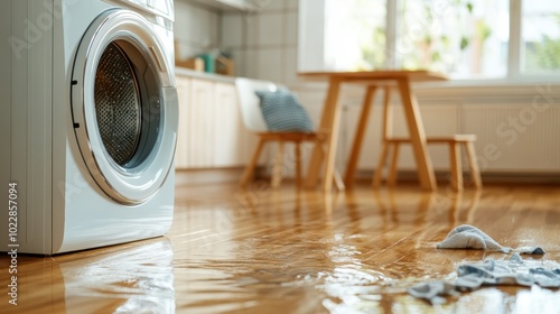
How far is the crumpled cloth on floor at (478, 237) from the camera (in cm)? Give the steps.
Edge pixels: (437, 244), (511, 249)
Physical size ~ 19.6 cm
Apparent size = sqrt((511 - 437)**2 + (249 - 244)**2) = 74 px
Focal length ~ 790 px
Distance = focal length * physical size / apparent size = 790 * 19.6 / 74 = 209.2 cm
